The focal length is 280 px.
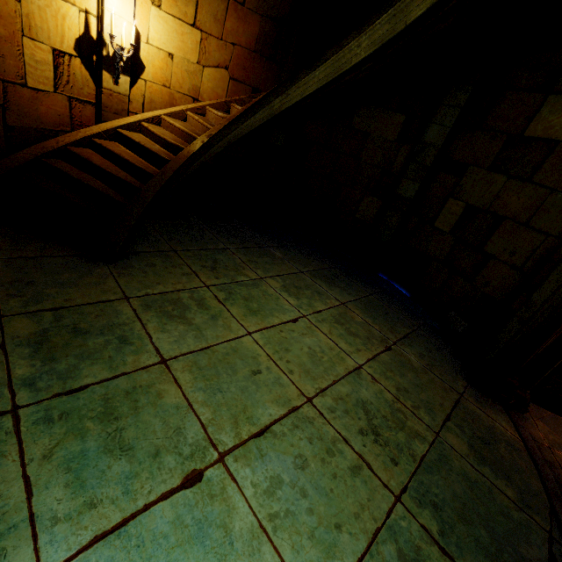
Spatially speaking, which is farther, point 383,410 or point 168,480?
point 383,410

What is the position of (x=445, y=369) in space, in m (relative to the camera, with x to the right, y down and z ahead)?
(2.63, 1.41, 4.48)

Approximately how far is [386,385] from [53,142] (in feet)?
21.7

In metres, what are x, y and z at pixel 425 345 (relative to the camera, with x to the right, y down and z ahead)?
(2.53, 1.13, 4.92)

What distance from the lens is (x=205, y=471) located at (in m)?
2.16

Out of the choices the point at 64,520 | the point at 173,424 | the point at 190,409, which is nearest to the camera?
the point at 64,520

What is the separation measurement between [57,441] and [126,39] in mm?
6323

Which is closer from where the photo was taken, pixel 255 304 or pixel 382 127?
pixel 255 304

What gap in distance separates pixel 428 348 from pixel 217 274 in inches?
151

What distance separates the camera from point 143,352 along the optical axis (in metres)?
2.89

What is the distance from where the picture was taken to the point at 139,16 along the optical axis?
5051 millimetres

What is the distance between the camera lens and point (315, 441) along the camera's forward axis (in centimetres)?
267

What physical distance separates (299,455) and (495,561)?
1.75 m

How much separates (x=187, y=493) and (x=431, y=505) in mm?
2129

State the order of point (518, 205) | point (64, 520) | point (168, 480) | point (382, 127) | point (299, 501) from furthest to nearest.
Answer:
1. point (382, 127)
2. point (518, 205)
3. point (299, 501)
4. point (168, 480)
5. point (64, 520)

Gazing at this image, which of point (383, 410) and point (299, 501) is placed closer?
point (299, 501)

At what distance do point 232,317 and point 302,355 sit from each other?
107 centimetres

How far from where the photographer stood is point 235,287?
14.8 ft

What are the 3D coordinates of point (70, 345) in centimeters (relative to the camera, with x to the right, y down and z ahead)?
(-201, 62, 269)

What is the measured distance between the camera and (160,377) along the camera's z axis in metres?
2.71

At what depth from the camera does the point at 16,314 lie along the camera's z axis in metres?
2.78

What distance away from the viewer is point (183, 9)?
5375 mm

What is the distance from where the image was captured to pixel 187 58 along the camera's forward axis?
5816 mm
